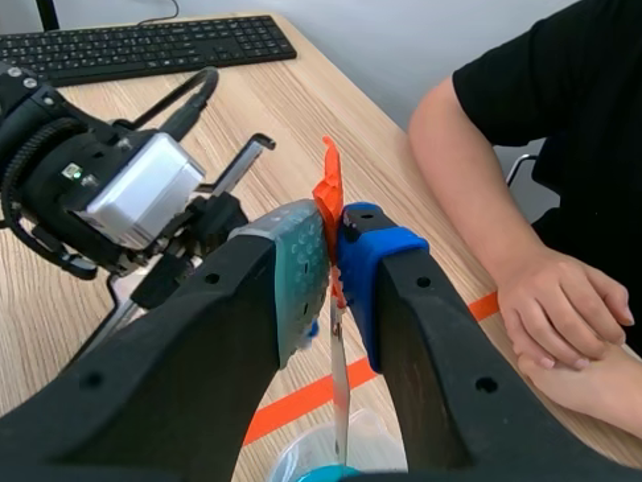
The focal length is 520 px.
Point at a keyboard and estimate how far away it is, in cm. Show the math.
Location: (124, 46)
Edge pixels: (14, 62), (288, 40)
Apparent span = sqrt((288 - 14)^2 + (62 - 40)^2) = 275 px
Actual span: about 36.2 cm
Depth = focal length * actual span / apparent span = 520 * 36.2 / 275 = 68.5 cm
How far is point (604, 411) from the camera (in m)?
0.407
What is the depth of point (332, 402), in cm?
41.1
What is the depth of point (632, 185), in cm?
55.1
